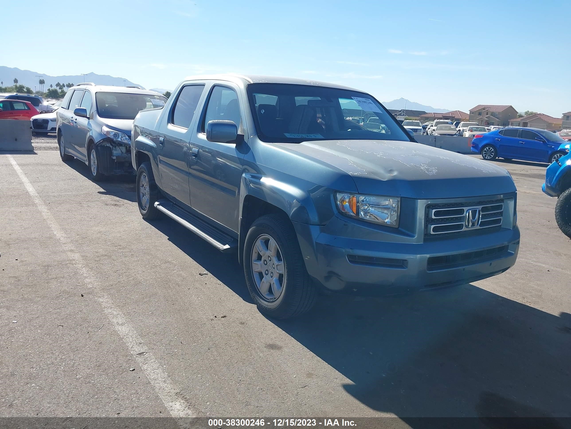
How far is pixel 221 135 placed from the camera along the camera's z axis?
4152 millimetres

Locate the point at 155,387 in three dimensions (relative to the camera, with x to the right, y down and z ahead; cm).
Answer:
(-81, 107, 300)

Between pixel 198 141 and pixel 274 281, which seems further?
pixel 198 141

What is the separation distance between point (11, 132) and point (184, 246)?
11.6 m

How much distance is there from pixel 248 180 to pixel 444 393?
2.21 meters

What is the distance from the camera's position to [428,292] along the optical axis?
489 centimetres

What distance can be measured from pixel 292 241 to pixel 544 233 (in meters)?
5.69

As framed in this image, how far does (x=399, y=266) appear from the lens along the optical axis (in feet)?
10.8

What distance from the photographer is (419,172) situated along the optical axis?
349cm

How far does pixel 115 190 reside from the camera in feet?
30.2

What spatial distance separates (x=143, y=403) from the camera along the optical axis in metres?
2.85

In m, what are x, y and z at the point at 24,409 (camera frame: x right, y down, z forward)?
(-1.47, 1.10, 2.73)

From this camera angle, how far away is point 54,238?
19.5 ft

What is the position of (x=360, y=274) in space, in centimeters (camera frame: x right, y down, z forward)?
(51, 41, 331)

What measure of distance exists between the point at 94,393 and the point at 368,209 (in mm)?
2099

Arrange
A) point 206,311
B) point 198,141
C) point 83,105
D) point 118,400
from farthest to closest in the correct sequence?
point 83,105 > point 198,141 > point 206,311 > point 118,400

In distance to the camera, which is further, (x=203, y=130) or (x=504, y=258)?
(x=203, y=130)

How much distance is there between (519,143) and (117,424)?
70.7 feet

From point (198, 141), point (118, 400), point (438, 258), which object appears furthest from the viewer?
point (198, 141)

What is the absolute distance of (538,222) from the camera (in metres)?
8.38

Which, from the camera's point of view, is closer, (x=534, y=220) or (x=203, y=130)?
(x=203, y=130)

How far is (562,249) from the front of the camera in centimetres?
671

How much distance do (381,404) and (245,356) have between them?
1002 millimetres
